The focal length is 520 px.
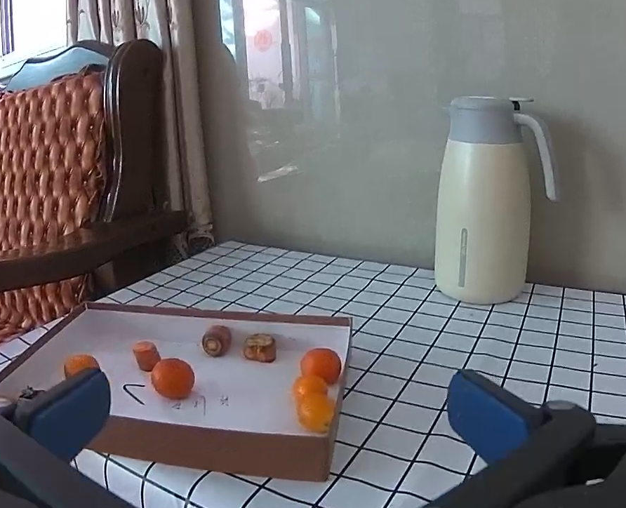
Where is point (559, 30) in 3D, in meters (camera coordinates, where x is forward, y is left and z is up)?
(0.651, -0.362, 0.321)

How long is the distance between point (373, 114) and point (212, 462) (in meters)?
0.619

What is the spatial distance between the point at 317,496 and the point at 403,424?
0.117m

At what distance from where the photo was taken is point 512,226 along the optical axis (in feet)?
2.140

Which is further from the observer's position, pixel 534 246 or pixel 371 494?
pixel 534 246

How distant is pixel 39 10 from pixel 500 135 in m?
1.396

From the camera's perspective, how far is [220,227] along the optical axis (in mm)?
1050

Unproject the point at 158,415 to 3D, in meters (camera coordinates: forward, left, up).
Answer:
(0.465, 0.145, -0.154)

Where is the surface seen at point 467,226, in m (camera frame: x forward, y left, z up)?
(0.662, -0.201, 0.035)

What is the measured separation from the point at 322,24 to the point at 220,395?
0.632 meters

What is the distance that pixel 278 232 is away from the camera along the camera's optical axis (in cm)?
98.6

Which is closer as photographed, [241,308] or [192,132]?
[241,308]

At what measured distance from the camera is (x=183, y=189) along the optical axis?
3.296ft

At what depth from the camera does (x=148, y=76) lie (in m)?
0.912

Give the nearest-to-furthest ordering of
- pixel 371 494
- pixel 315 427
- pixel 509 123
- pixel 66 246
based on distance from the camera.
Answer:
pixel 371 494 < pixel 315 427 < pixel 509 123 < pixel 66 246

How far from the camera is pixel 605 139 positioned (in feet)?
2.178

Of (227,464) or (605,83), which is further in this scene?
(605,83)

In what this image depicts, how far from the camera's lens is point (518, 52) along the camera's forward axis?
0.692m

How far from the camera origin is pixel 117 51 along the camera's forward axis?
86.7 cm

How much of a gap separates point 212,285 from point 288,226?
23.7 cm

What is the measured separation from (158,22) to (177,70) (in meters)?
0.104

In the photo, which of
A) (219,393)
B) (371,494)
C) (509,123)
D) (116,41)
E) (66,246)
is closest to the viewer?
(371,494)

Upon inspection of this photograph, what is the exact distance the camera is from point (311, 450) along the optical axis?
369mm
